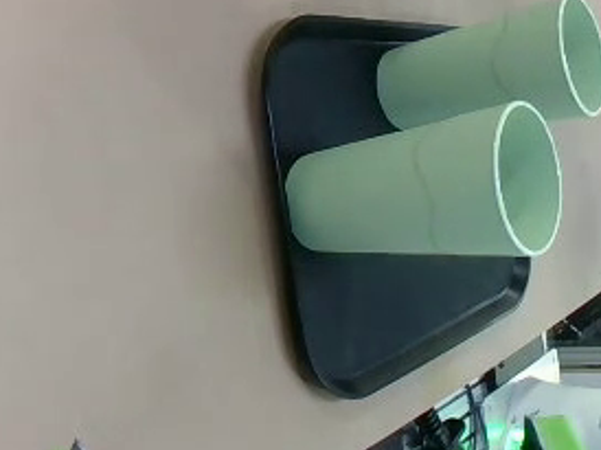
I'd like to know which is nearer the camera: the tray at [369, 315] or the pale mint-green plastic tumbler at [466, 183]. It's the pale mint-green plastic tumbler.
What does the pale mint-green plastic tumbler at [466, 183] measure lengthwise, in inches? 6.7 inches or so.
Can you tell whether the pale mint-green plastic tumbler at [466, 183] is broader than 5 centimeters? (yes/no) Yes.
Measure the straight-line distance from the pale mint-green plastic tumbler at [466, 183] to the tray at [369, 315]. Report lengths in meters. Best guess: 0.189 meters.
